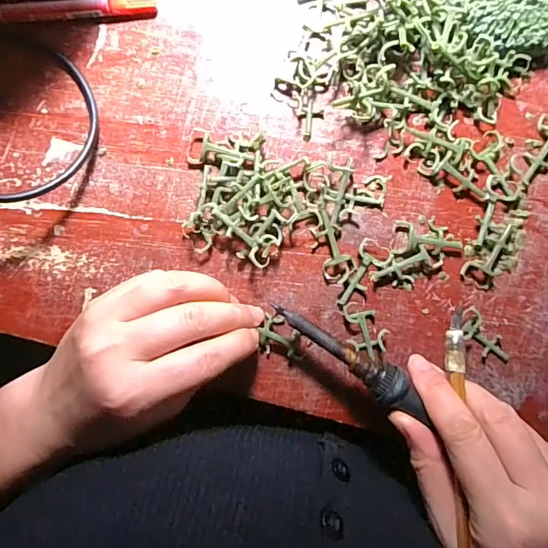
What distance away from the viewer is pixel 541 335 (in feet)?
0.932

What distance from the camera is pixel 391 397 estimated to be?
24.9cm

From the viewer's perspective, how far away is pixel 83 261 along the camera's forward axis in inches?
11.14

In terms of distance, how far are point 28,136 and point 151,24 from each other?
0.339 ft

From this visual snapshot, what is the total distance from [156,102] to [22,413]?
7.62 inches

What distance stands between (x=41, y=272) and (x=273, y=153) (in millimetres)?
162

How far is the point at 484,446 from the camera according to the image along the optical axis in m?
0.225

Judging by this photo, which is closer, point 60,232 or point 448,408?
point 448,408

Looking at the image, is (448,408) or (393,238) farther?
(393,238)

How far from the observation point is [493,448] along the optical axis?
0.227m

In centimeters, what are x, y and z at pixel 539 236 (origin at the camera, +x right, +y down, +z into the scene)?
(16.5, -2.4, 27.8)

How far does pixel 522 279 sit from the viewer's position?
0.281m

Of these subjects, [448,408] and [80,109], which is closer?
[448,408]

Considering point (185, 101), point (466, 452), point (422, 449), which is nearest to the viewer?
point (466, 452)

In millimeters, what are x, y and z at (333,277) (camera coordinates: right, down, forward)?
(37, 1, 280)

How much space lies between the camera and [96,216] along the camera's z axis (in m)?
0.281

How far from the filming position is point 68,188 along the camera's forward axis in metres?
0.279

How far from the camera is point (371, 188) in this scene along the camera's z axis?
27.5cm

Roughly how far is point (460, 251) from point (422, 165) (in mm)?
58

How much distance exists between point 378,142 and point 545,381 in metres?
0.182

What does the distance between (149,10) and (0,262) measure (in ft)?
0.589

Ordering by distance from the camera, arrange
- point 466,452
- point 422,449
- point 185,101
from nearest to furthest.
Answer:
point 466,452
point 422,449
point 185,101

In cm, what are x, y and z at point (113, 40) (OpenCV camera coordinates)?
(-9.9, -14.5, 27.0)
